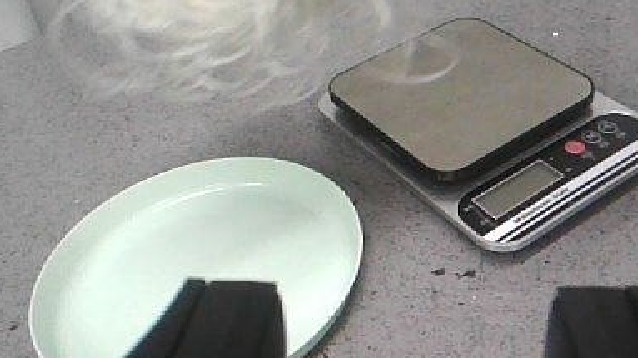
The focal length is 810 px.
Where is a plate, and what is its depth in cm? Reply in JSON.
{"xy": [254, 218], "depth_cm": 50.3}
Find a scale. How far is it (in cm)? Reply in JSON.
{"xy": [505, 139], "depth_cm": 49.1}
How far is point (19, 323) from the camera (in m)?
0.464
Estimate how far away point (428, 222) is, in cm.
49.1
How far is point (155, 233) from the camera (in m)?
0.503
